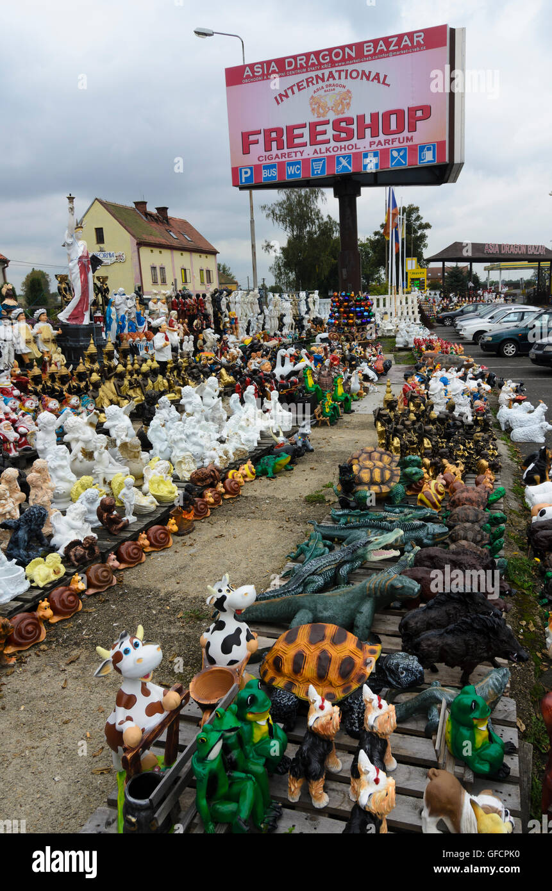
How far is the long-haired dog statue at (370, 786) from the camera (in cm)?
230.7
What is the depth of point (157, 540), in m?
5.820
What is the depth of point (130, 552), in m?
5.449
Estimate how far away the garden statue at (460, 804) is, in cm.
226.8
